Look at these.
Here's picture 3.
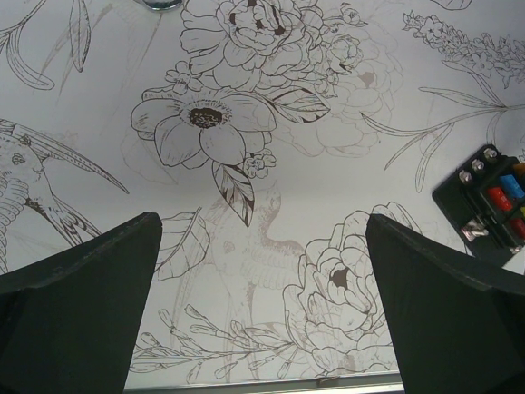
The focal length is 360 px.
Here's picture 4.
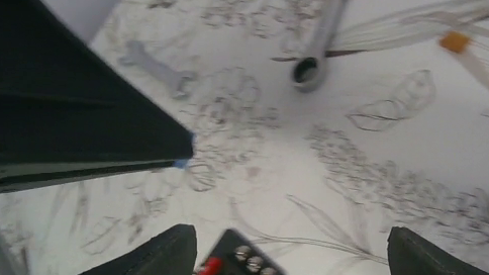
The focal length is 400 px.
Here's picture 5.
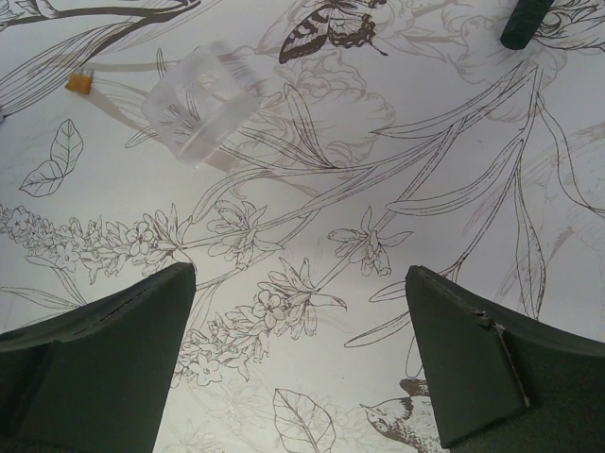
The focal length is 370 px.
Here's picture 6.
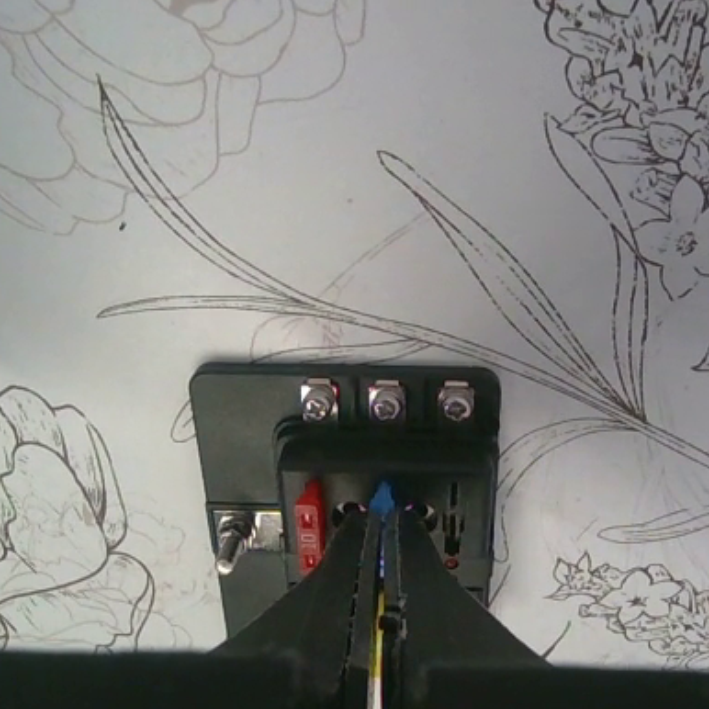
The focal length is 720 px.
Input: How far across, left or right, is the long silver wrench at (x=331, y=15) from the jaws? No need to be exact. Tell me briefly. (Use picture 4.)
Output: 4 cm right to line up with the long silver wrench at (x=331, y=15).
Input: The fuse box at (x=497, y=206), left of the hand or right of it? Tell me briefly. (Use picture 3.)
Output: Right, that's it.
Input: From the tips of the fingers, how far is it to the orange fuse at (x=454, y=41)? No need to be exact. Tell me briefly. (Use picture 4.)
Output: Around 21 cm, I'd say.
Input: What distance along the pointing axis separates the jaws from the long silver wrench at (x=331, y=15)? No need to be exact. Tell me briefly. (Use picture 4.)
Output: 26 cm forward.
